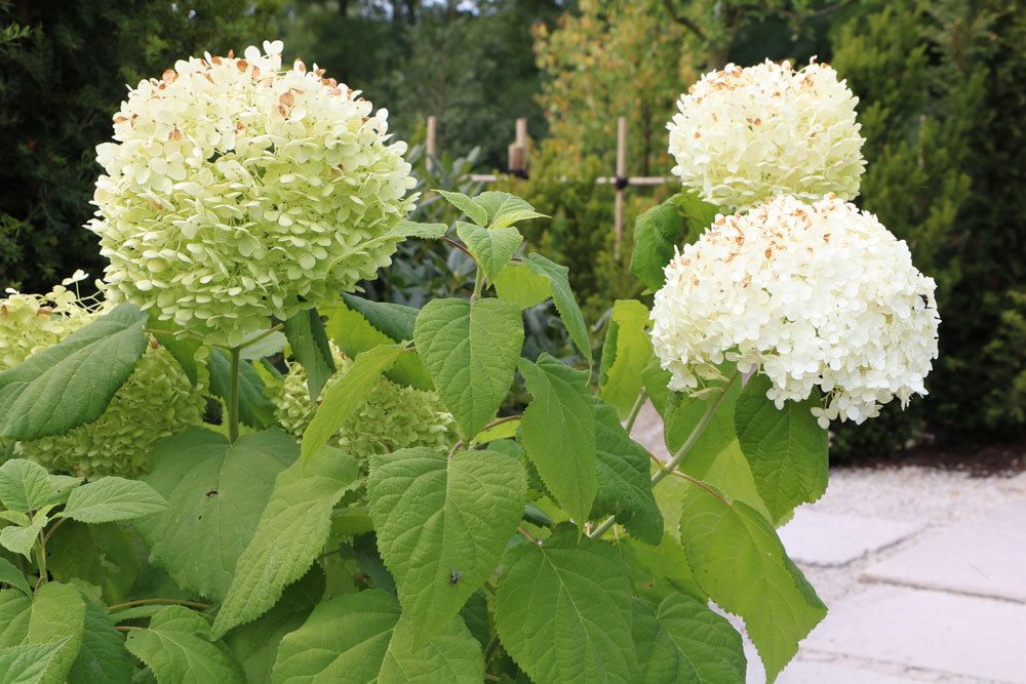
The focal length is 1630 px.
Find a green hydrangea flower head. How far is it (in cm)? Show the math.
Pixel: (245, 192)
Opposite edges: (91, 229), (405, 149)
Size in pixels = √((405 − 91)² + (229 − 149)²) = 324 px
True size ≈ 23.8 cm
Depth = focal length × true size / size in pixels = 1630 × 23.8 / 324 = 119.7 cm
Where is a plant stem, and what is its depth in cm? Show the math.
Pixel: (680, 451)
Opposite edges: (596, 537), (740, 373)
Size in pixels = √((740 − 596)² + (537 − 373)²) = 218 px
True size ≈ 17.0 cm
Depth = focal length × true size / size in pixels = 1630 × 17.0 / 218 = 127.1 cm
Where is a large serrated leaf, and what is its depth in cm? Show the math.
Pixel: (443, 526)
Opposite edges: (419, 641), (462, 452)
Size in pixels = √((462 − 419)² + (641 − 452)²) = 194 px
True size ≈ 12.8 cm
Depth = focal length × true size / size in pixels = 1630 × 12.8 / 194 = 107.5 cm
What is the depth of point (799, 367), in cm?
114.3
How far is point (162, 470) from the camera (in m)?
1.230
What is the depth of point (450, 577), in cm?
106.6
